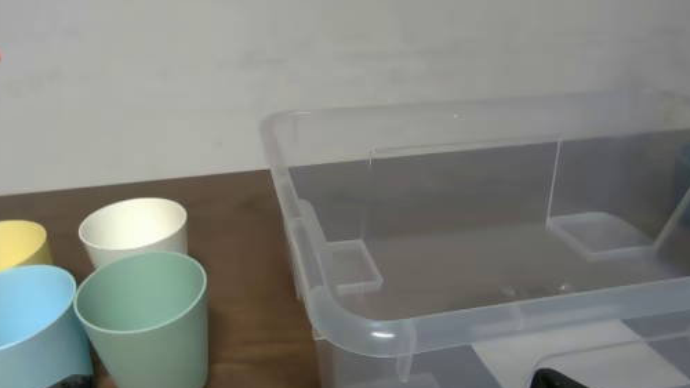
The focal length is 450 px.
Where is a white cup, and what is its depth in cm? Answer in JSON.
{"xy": [138, 227], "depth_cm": 36.5}
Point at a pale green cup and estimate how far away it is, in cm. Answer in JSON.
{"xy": [141, 297], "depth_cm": 30.8}
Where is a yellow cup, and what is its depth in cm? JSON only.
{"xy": [0, 245], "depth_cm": 33.6}
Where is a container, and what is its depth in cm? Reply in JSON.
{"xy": [503, 256], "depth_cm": 42.3}
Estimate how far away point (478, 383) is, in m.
0.198
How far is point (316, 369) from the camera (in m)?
0.319
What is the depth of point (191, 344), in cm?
26.8
